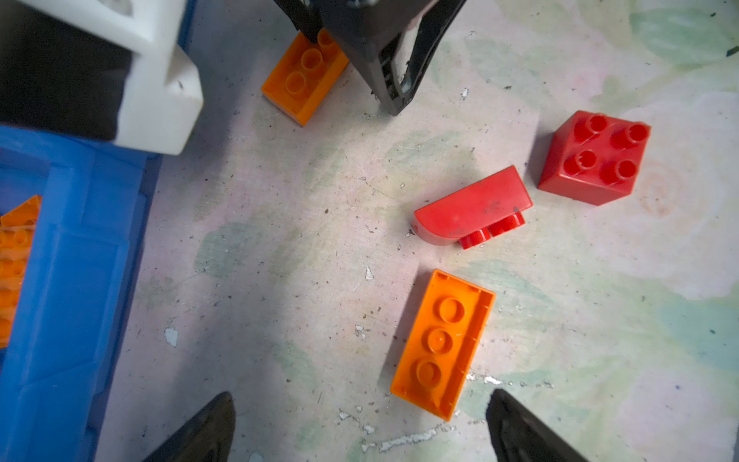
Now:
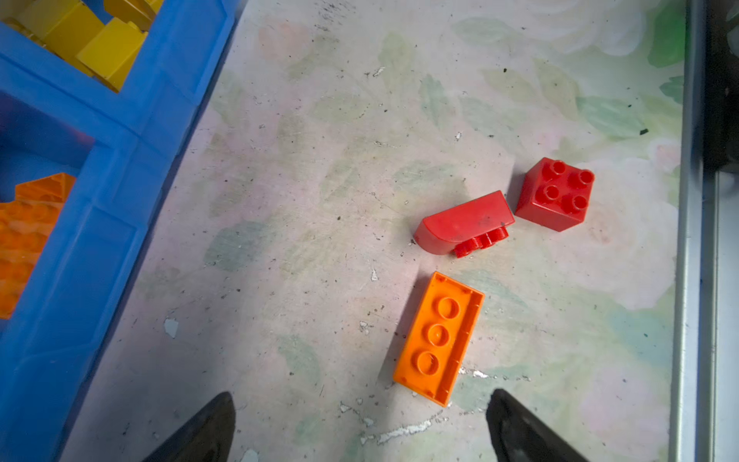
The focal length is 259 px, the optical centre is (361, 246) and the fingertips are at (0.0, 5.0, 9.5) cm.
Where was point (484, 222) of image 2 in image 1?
[491, 210]
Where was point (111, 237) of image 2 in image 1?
[91, 257]
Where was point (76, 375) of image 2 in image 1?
[86, 389]
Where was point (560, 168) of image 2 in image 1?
[601, 123]
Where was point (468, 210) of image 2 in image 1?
[471, 195]
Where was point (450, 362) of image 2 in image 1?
[455, 370]
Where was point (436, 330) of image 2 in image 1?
[438, 336]
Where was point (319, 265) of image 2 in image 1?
[309, 266]
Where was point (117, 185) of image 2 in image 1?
[84, 205]
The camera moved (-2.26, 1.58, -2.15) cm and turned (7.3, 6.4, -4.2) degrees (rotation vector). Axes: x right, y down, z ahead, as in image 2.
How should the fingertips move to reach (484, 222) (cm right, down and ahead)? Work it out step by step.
Same point in image 1: (491, 210)
Lens distortion: small
Corrected for the turn = (491, 210) rotated by (-7.3, -6.4, 4.2) degrees = (457, 252)
Parallax in y = 252 - 222 = 30 px
Pixels from centre = 252 - 246 = 6 px
Depth = (focal length · move down - pixels from centre · move ahead) / parallax = (259 · 1.58 - 6 · (-2.15)) / 30 = (409.22 - (-12.9)) / 30 = 422.12 / 30 = 14.1 cm
Right of the camera = (x - centre x) · depth / focal length = (484 - 361) · 14.1 / 259 = 6.7 cm
Down from the camera = (y - centre y) · depth / focal length = (222 - 246) · 14.1 / 259 = -1.3 cm
From the fingertips = (right, down, depth) - fingertips = (6.7, -1.3, 14.1) - (0.0, 5.0, 9.5) = (6.7, -6.3, 4.6) cm
Would the fingertips close on that exact spot? no
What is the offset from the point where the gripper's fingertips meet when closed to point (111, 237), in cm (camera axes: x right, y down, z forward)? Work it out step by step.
Same point in image 1: (91, 257)
Lens distortion: small
Corrected for the turn = (91, 257) rotated by (-7.3, -6.4, 4.2) degrees = (18, 270)
Parallax in x = 18 - 111 = -93 px
Pixels from centre = 18 - 361 = -343 px
Depth = (focal length · move right - pixels from centre · move ahead) / parallax = (259 · (-2.26) - (-343) · (-2.15)) / (-93) = (-585.34 - 737.45) / (-93) = -1322.79 / (-93) = 14.2 cm
Right of the camera = (x - centre x) · depth / focal length = (111 - 361) · 14.2 / 259 = -13.7 cm
Down from the camera = (y - centre y) · depth / focal length = (237 - 246) · 14.2 / 259 = -0.5 cm
From the fingertips = (right, down, depth) - fingertips = (-13.7, -0.5, 14.2) - (0.0, 5.0, 9.5) = (-13.7, -5.5, 4.7) cm
Would the fingertips close on that exact spot? no
